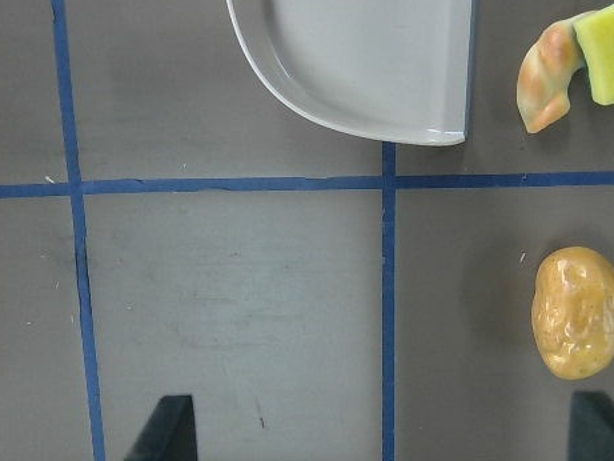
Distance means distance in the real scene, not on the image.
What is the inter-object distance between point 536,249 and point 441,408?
0.146 m

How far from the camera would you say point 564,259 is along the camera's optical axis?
437 mm

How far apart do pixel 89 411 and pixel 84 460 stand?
45 millimetres

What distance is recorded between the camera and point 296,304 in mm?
486

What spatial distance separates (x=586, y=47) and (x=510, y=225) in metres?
0.135

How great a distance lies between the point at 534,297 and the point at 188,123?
290 millimetres

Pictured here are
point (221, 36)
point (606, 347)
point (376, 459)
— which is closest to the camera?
point (606, 347)

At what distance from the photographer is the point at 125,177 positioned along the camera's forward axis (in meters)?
0.482

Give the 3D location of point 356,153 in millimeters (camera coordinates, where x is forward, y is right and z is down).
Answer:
(464, 37, -57)

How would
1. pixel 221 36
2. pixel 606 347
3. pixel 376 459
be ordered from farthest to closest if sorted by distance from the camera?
1. pixel 376 459
2. pixel 221 36
3. pixel 606 347

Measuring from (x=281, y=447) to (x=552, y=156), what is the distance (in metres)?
0.311

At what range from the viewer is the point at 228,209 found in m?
0.479

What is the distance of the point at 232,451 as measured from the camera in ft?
1.677

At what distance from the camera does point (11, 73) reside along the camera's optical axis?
478 mm

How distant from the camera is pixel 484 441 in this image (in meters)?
0.490

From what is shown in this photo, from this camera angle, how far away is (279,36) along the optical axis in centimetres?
45.5

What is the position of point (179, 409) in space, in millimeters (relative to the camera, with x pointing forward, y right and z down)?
(133, -27, 38)

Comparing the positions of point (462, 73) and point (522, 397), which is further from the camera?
point (522, 397)

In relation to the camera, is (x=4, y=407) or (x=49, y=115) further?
(x=4, y=407)

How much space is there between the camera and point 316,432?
502 millimetres

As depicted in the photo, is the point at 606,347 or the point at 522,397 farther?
the point at 522,397

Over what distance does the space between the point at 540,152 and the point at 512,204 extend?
0.043 meters

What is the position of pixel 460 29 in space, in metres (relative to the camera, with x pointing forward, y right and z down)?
(0.442, 0.109, -0.143)
